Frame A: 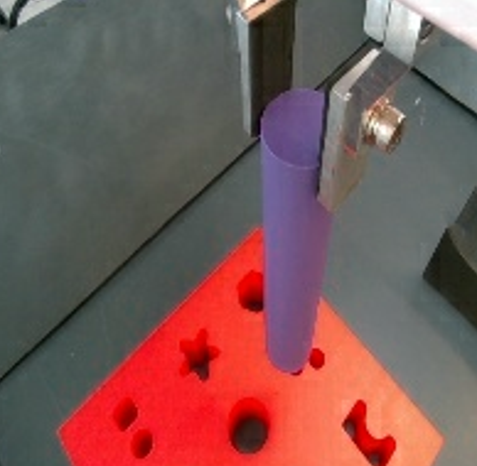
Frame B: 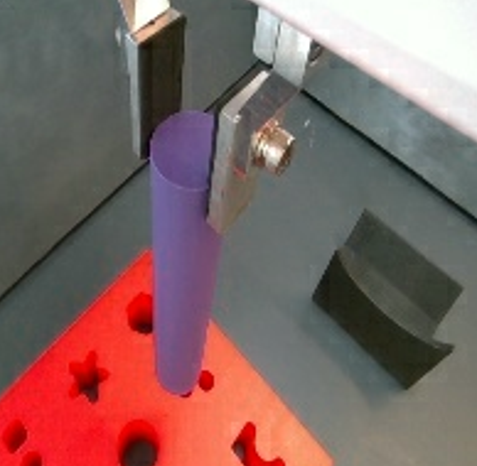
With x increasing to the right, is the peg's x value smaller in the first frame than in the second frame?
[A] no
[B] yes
[A]
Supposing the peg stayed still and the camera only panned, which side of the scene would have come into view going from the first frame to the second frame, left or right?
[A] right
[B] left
[A]
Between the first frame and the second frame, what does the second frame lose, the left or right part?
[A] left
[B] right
[A]
